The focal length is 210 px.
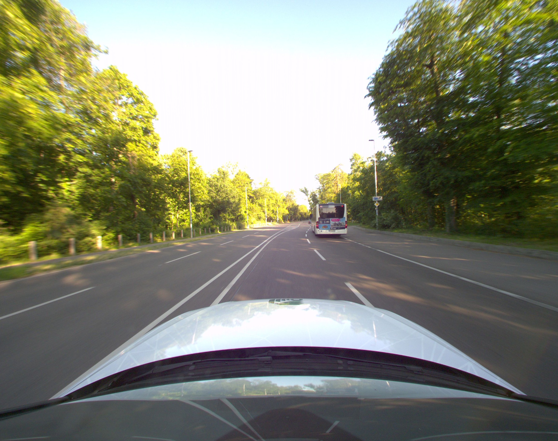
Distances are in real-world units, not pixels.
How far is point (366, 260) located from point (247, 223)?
49227mm

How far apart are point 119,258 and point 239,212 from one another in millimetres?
45691

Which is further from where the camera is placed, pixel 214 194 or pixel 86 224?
pixel 214 194

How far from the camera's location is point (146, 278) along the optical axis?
593 centimetres

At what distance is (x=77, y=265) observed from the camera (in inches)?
321

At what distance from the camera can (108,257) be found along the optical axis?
9756 mm

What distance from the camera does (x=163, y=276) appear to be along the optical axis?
606cm

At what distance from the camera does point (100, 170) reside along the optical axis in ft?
51.0

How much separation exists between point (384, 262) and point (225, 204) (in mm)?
35837

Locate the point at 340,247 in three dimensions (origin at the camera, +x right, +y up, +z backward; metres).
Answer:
(3.23, -1.56, -11.77)

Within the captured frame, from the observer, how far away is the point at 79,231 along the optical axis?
12459 mm

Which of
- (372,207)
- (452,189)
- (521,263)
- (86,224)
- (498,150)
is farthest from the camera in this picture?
(372,207)

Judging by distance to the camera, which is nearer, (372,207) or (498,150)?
(498,150)

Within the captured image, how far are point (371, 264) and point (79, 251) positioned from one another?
16.4 meters

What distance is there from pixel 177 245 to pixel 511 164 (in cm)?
2048

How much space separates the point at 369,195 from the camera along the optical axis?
98.9 ft

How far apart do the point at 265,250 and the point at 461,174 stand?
41.1 ft

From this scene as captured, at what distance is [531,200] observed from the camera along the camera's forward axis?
10.6 meters

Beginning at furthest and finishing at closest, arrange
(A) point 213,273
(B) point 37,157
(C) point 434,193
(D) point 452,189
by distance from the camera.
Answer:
(C) point 434,193, (D) point 452,189, (B) point 37,157, (A) point 213,273

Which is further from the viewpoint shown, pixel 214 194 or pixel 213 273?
pixel 214 194

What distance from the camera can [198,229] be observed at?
31010 mm

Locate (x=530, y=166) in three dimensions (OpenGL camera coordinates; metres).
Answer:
(12.44, 2.63, -10.48)

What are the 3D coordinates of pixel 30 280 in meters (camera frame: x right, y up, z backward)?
(-7.18, -1.73, -5.94)
